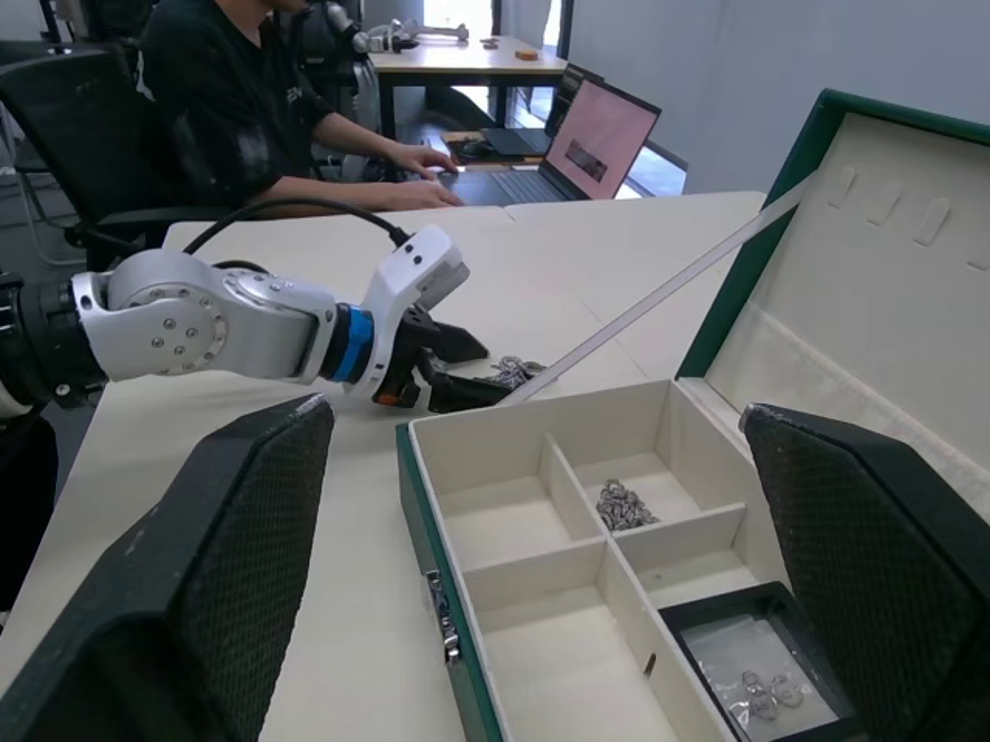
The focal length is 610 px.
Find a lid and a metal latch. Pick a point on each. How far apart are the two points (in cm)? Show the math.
Lid: at (851, 313), depth: about 28.0 cm
Metal latch: at (435, 594), depth: about 23.2 cm
Gap in the image plane: about 22.0 cm
Depth gap = 28.0 - 23.2 = 4.8 cm
Total distance = sqrt(gap in the image plane^2 + depth gap^2) = sqrt(22.0^2 + 4.8^2) = 22.5 cm
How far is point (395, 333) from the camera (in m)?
0.36
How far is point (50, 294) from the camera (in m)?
0.29
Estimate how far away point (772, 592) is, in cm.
27.6
